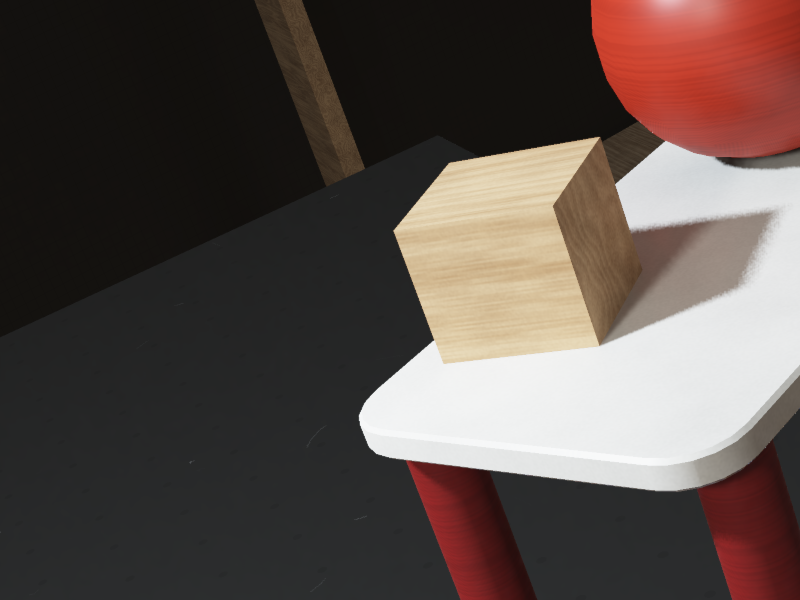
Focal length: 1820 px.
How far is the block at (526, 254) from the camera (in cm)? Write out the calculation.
True size ≈ 5.5 cm
Opposite edges: (410, 274), (631, 236)
Apparent size = sqrt((631 - 410)^2 + (274 - 236)^2) = 224 px
Depth = focal length * true size / apparent size = 1820 * 5.5 / 224 = 44.7 cm
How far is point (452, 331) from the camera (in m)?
0.425
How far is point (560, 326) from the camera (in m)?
0.413
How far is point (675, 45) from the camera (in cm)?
44.2
